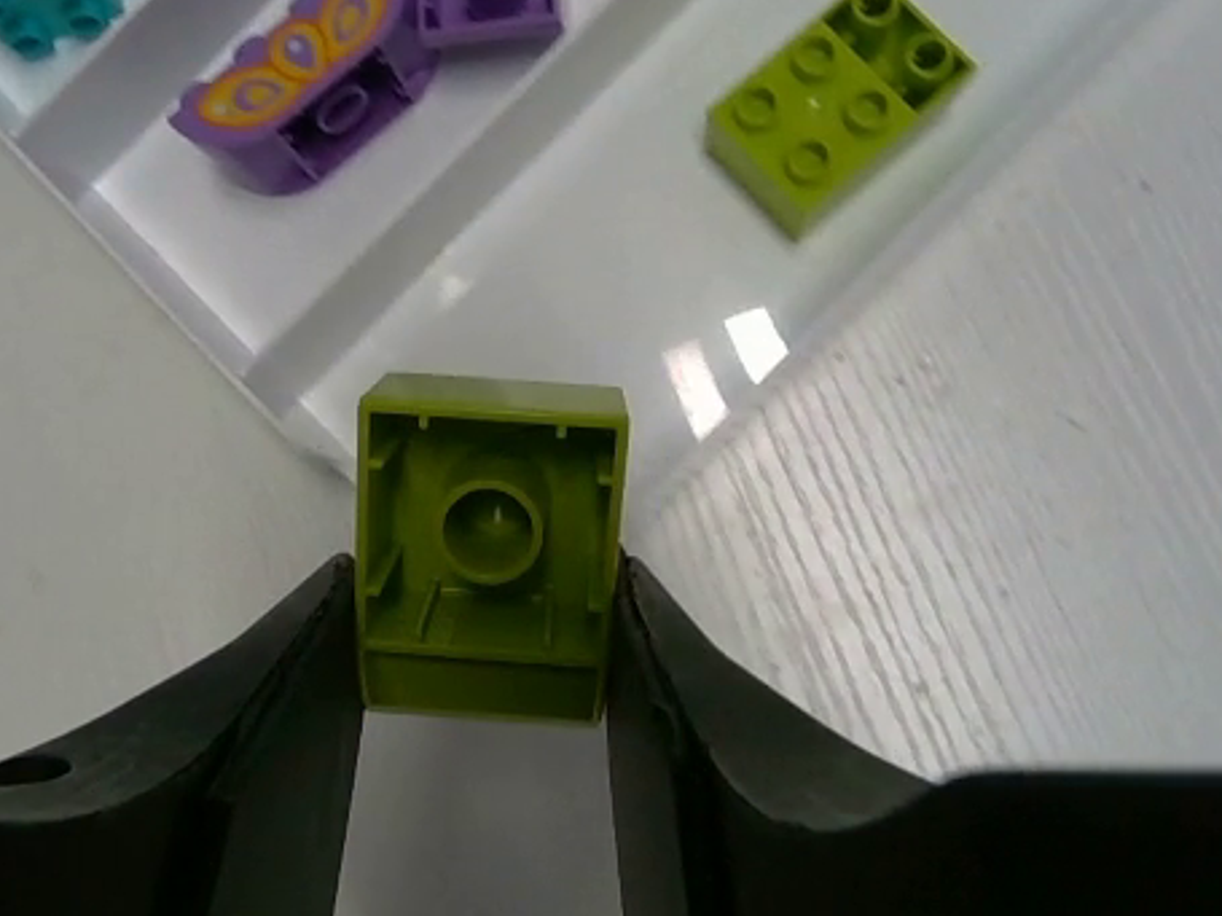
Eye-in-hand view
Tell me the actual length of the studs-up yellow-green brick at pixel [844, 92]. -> 5.1 centimetres
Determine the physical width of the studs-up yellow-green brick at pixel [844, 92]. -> 3.0 centimetres
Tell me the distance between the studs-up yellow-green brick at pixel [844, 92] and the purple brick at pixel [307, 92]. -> 11.4 centimetres
